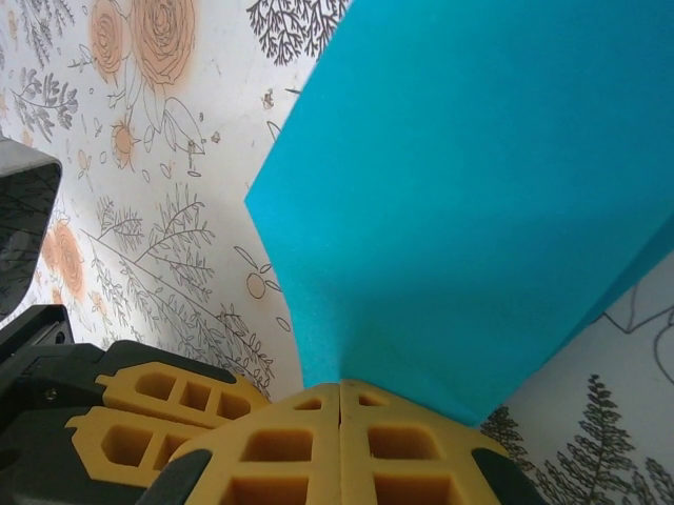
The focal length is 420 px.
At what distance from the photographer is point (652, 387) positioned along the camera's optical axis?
0.062m

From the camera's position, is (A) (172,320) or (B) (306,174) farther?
(A) (172,320)

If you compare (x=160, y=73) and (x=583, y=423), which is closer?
(x=583, y=423)

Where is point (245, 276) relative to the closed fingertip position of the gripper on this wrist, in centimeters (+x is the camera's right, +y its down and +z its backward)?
(-2.9, -2.7, -3.3)

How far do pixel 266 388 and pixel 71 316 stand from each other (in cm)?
20.3

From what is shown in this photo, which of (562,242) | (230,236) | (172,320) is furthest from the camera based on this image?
(172,320)

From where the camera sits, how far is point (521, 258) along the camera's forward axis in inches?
2.29

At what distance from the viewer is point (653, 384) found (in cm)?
6.2

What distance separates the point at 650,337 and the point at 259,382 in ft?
0.348

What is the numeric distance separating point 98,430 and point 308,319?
5.9cm

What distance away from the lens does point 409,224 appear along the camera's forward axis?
6.5 centimetres

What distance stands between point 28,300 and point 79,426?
12.37 inches

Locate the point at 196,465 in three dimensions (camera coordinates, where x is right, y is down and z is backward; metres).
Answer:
(-0.021, 0.031, -0.060)

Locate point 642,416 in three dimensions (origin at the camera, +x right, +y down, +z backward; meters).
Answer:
(0.047, 0.025, -0.064)

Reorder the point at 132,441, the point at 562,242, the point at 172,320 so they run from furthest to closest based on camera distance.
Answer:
1. the point at 172,320
2. the point at 132,441
3. the point at 562,242

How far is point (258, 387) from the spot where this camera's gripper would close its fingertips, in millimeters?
50

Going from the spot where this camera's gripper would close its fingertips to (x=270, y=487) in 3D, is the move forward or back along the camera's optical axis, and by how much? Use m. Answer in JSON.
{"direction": "back", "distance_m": 0.033}

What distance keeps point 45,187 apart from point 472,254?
0.101 m

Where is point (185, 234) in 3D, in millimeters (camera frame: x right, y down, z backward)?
(-53, -6, -146)

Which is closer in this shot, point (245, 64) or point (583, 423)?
point (583, 423)

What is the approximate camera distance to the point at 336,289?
0.256 feet

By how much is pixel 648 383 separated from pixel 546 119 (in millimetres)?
44

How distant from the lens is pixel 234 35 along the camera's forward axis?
108mm

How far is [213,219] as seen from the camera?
0.433ft

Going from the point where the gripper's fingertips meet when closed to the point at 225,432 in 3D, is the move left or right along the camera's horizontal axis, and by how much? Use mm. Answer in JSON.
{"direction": "left", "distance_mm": 19}

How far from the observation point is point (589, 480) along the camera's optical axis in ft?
0.233

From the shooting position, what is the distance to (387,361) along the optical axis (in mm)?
78
